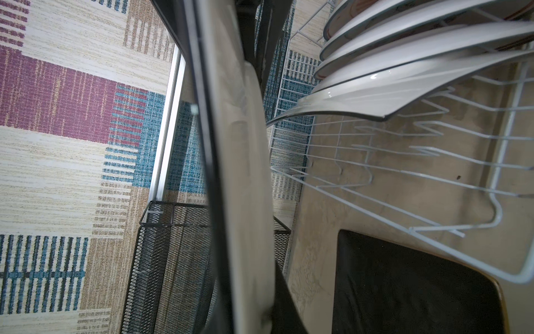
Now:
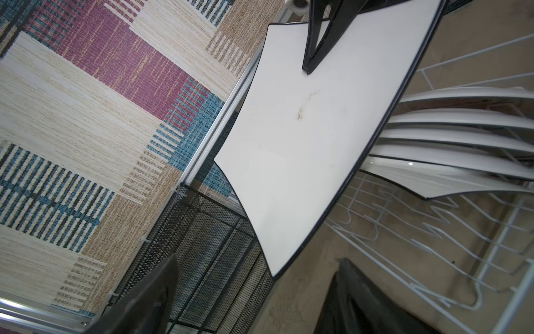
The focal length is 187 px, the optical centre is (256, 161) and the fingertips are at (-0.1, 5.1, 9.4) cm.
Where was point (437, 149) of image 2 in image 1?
[400, 46]
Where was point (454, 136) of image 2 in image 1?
[413, 19]
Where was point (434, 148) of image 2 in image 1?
[394, 46]
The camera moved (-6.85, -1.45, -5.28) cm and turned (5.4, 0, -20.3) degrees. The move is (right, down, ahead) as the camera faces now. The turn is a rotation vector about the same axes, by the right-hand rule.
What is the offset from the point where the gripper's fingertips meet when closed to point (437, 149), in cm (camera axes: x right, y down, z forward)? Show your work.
In image 1: (400, 46)
Lens distortion: small, but non-square pixels can throw off triangulation
Depth ~ 20.8 cm
Right of the camera = (x - centre x) * depth / focal length = (437 - 256) * 20.8 / 187 = 20.1 cm
Down from the camera = (y - centre y) * depth / focal length = (149 - 161) * 20.8 / 187 = -1.3 cm
Offset = (right, down, depth) - fingertips = (20.1, -1.3, 20.8) - (-0.1, 5.1, 9.4) = (20.2, -6.4, 11.4) cm
Is that point where the fingertips would close? no
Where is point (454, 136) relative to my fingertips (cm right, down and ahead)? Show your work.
In image 1: (413, 19)
Lens distortion: small, but non-square pixels can throw off triangulation
Depth ~ 20.4 cm
Right of the camera ~ 21.7 cm
Down from the camera ~ -2.5 cm
Offset = (right, down, depth) - fingertips = (21.7, -2.5, 20.4) - (-0.1, 5.1, 9.4) = (21.8, -7.6, 11.0) cm
Is that point where the fingertips would close? no
